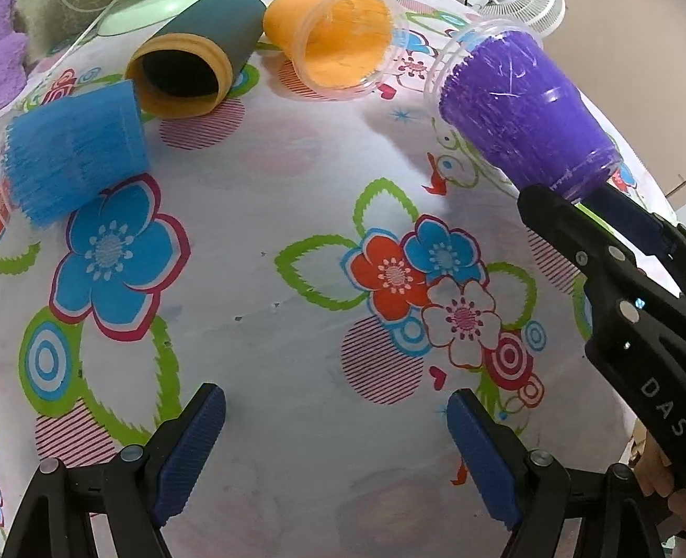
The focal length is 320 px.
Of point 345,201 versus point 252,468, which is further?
point 345,201

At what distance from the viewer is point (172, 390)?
4.51 inches

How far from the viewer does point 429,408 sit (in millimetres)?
126

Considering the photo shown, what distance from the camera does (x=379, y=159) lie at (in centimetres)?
16.8

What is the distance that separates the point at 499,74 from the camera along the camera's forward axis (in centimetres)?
9.9

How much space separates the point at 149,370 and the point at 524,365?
176 mm

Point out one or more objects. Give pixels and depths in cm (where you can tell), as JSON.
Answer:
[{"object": "orange cup", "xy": [336, 41], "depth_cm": 18.8}, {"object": "flowered tablecloth", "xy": [279, 276], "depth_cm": 13.8}, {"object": "blue cup", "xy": [70, 161]}, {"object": "purple cup", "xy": [525, 109], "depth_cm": 9.8}]

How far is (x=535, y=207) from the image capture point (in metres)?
0.109

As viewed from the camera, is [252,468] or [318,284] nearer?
[252,468]

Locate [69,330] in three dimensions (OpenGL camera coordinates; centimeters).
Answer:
(-13.4, -2.3, -11.4)

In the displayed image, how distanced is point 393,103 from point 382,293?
0.432ft

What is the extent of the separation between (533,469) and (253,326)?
114 mm

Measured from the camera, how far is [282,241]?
14.4 centimetres

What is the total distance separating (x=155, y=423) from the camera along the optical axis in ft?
0.355

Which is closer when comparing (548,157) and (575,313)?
(548,157)

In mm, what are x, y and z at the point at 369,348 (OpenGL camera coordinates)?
(11, -29, -132)

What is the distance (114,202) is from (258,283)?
0.327 feet

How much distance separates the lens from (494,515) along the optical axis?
0.062 metres
